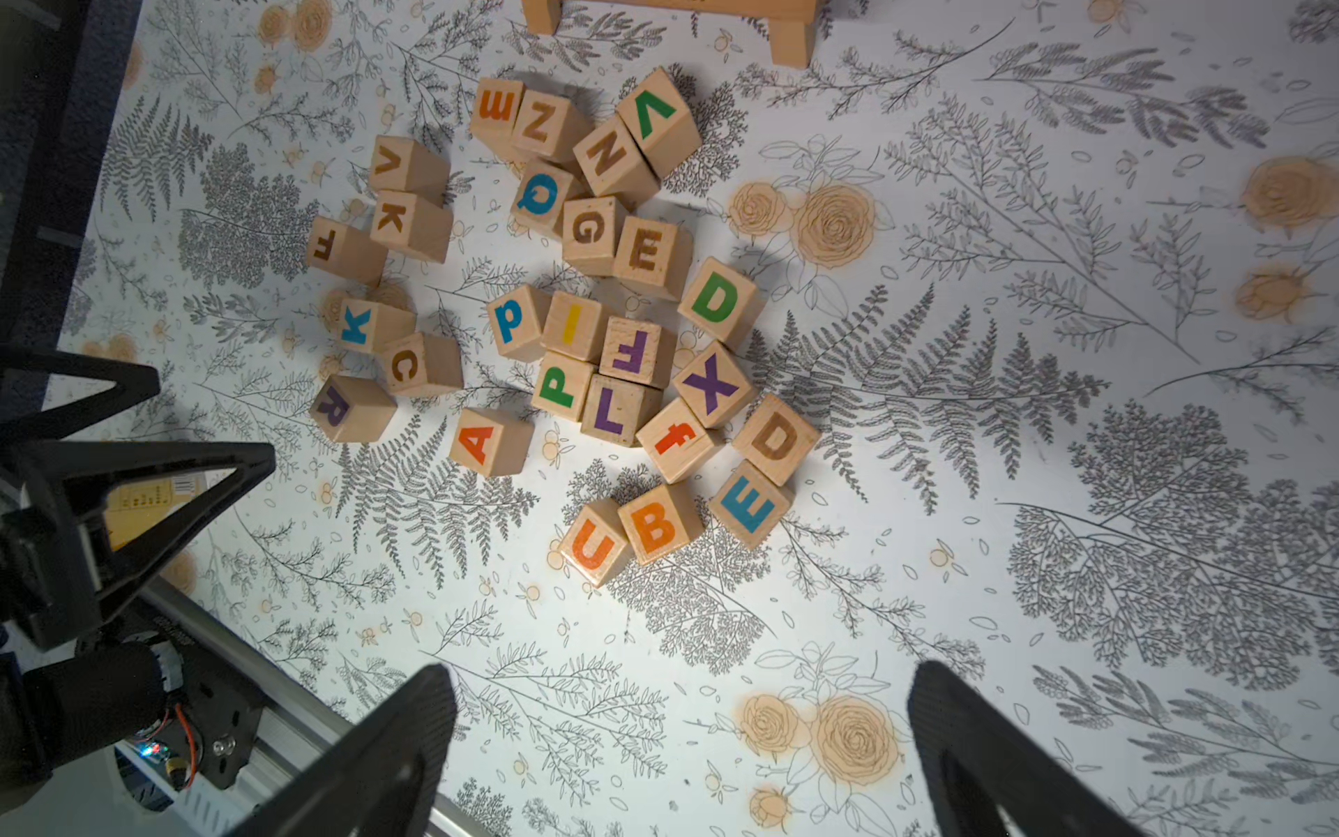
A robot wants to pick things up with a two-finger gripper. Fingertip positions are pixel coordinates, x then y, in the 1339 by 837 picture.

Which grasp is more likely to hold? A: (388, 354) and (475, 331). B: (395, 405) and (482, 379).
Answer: B

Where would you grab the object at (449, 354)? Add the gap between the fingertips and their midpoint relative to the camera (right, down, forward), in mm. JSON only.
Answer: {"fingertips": [[425, 326], [445, 412]], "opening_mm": 54, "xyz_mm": [-152, -31, 296]}

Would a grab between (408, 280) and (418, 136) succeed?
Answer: Yes

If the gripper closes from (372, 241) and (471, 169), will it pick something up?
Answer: No

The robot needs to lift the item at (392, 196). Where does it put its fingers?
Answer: [[408, 280], [436, 135]]

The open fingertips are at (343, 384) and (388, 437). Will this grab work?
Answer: Yes

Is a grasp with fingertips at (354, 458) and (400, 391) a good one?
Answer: Yes

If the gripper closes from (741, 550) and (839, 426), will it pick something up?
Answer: Yes

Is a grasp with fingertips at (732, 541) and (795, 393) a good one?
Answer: Yes

